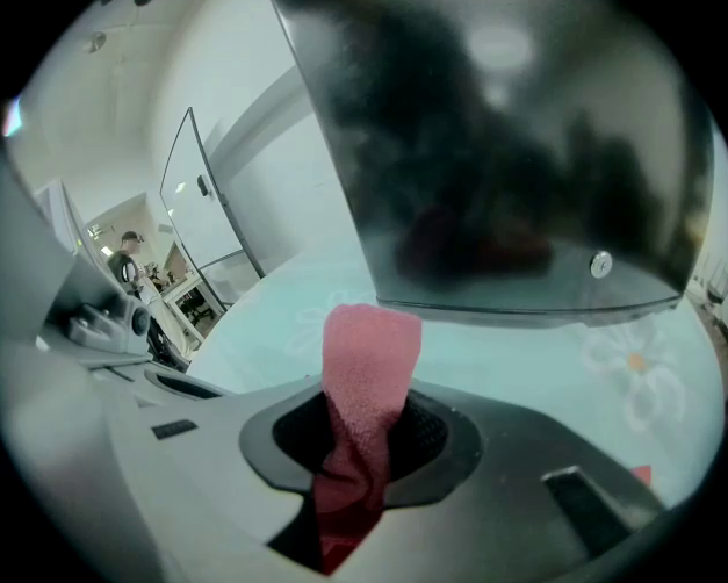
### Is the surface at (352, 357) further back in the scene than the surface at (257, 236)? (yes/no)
No

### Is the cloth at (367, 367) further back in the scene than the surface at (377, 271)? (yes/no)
No

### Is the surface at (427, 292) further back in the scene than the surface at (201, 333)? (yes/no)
No

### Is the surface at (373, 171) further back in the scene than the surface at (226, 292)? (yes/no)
No

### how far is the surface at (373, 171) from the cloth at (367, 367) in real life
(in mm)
128 mm

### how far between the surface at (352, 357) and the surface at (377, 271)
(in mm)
111 mm

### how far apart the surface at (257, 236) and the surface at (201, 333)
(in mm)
2047 mm

